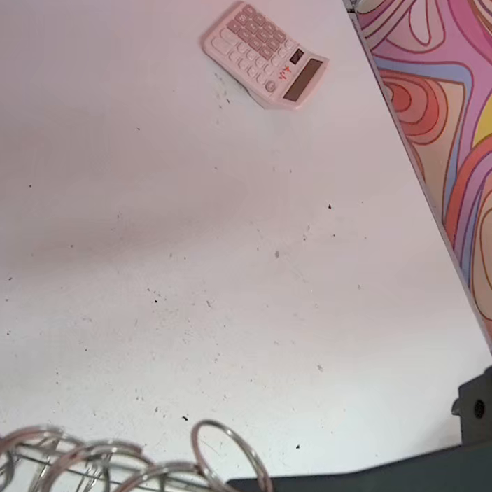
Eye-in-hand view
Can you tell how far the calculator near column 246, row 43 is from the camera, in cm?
62.1 cm
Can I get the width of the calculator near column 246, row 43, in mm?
148 mm
